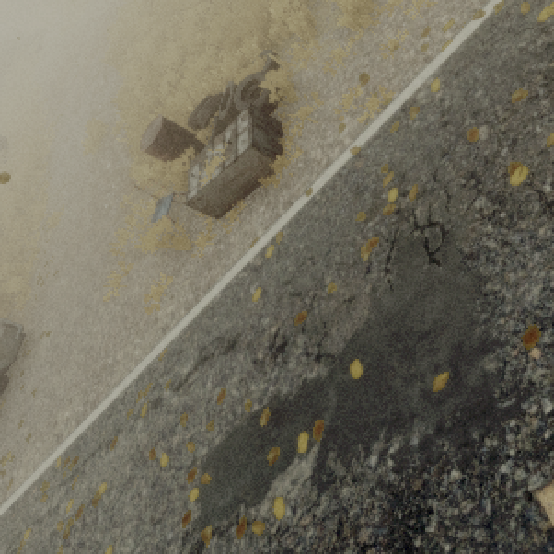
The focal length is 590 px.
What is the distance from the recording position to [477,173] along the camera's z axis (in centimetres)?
429

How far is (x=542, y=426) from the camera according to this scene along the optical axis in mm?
3338

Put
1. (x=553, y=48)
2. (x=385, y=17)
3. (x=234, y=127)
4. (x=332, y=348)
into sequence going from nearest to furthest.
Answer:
(x=553, y=48)
(x=332, y=348)
(x=385, y=17)
(x=234, y=127)

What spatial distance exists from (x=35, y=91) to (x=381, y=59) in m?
21.3

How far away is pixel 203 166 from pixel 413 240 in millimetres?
3693

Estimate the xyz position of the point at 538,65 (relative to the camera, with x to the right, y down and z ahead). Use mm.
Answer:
(2022, -1630, 4162)

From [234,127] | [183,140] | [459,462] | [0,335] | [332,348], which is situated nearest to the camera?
[459,462]

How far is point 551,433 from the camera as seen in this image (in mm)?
3285

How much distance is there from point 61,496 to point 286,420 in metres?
4.03

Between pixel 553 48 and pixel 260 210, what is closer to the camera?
pixel 553 48

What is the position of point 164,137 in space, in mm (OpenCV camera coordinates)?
(-1563, -2017, 8280)

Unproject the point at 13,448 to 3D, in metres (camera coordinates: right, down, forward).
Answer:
(-4.00, 2.50, 10.24)

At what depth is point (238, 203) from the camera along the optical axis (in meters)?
7.39

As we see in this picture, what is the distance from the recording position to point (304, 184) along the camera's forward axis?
6438 mm

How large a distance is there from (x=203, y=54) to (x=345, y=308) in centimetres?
678

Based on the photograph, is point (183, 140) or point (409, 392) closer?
point (409, 392)

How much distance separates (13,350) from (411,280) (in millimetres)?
9161

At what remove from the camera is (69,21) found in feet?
86.8

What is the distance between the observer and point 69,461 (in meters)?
8.05

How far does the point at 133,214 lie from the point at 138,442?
4651 millimetres

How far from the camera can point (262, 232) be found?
676cm

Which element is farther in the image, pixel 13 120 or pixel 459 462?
pixel 13 120

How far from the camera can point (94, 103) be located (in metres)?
16.4
